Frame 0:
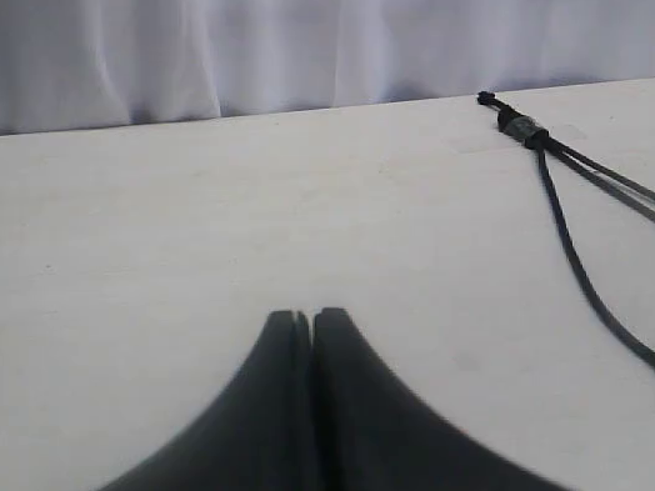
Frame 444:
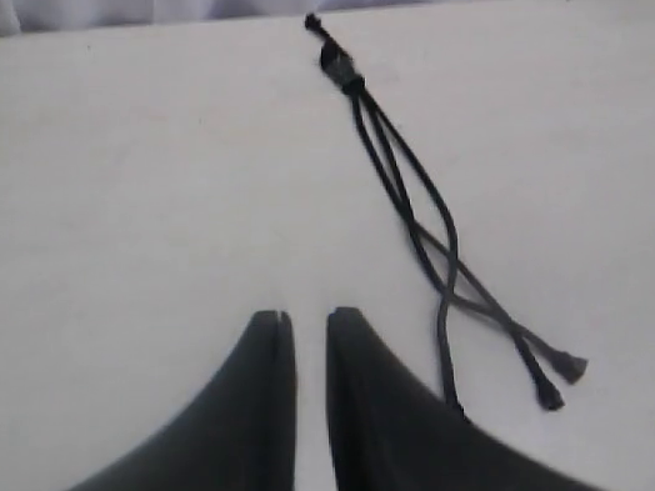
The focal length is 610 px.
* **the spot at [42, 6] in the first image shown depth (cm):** 54.6
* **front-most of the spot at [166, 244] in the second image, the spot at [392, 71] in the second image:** spot at [166, 244] in the second image
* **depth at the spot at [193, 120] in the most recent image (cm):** 55.6
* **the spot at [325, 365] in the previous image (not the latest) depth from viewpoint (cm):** 9.6
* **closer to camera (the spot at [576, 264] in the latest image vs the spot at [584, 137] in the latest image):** spot at [576, 264] in the latest image
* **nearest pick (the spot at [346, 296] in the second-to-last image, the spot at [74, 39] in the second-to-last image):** spot at [346, 296] in the second-to-last image
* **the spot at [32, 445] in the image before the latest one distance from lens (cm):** 33.4
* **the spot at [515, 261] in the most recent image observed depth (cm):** 53.2
